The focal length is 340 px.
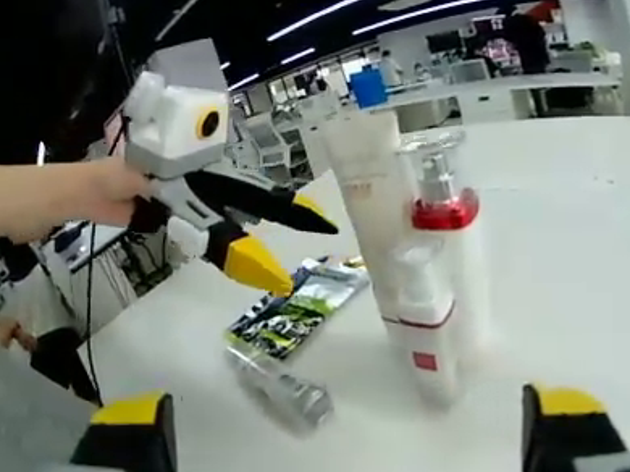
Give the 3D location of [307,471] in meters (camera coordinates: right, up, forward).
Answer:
(-0.008, -0.157, 0.188)

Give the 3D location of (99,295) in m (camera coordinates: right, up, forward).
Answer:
(-1.187, -0.310, 1.565)

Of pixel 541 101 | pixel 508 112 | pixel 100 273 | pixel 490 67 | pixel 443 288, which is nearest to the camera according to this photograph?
pixel 443 288

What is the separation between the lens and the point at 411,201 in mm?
202

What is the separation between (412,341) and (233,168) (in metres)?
0.20

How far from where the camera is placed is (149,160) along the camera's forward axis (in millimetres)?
235

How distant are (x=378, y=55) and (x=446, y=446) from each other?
564.4cm

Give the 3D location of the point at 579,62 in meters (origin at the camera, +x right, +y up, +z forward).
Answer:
(2.393, 1.659, 2.117)

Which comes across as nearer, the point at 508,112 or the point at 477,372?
the point at 477,372

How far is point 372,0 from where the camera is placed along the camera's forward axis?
14.479 ft

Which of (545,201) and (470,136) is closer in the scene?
(545,201)

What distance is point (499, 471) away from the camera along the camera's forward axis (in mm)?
139

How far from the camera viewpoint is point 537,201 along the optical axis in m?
0.40

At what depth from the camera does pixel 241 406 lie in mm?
264

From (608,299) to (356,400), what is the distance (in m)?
0.23

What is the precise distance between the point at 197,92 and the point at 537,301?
0.33 meters

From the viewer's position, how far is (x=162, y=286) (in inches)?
23.05

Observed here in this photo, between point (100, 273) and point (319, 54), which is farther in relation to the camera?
point (319, 54)

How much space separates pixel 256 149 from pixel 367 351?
357.4 centimetres

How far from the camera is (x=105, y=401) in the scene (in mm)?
317

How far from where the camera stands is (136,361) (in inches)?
15.02

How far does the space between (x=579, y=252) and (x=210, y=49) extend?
5.12 meters

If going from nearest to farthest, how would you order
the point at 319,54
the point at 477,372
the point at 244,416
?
the point at 477,372
the point at 244,416
the point at 319,54
